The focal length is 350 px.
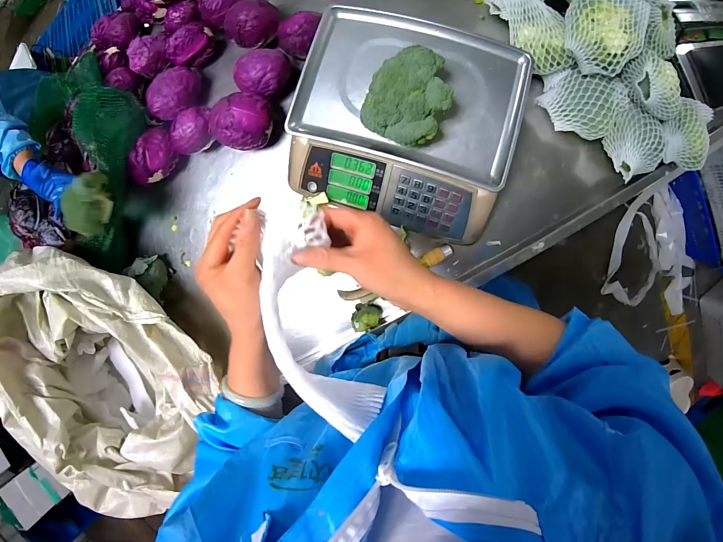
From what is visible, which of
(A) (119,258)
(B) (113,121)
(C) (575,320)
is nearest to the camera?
(C) (575,320)

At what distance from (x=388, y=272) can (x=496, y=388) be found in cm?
13.7

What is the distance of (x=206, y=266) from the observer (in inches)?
11.97

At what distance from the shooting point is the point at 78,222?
0.465 meters

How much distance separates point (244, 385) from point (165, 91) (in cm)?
57.5

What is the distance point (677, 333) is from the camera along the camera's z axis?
1.234 metres

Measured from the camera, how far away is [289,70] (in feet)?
1.796

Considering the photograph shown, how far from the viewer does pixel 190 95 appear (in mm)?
571

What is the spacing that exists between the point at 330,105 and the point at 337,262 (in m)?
0.308

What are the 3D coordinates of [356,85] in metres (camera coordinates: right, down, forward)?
(-0.006, -0.284, 0.483)

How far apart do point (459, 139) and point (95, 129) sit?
25.53 inches

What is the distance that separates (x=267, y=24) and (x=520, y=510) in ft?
2.410

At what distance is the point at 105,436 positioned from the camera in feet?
1.828

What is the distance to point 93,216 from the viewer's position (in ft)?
1.577

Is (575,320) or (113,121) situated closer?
(575,320)

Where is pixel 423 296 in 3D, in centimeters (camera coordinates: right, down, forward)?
(5.6, 2.3, 31.6)

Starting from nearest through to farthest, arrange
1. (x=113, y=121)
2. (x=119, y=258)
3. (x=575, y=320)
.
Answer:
(x=575, y=320) → (x=113, y=121) → (x=119, y=258)

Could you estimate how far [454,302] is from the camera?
1.039 ft

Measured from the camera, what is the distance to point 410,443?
0.638ft

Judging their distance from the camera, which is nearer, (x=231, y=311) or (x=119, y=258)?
(x=231, y=311)

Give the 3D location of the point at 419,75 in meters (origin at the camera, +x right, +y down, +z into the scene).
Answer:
(0.073, -0.244, 0.384)

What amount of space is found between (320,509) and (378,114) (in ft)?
1.351
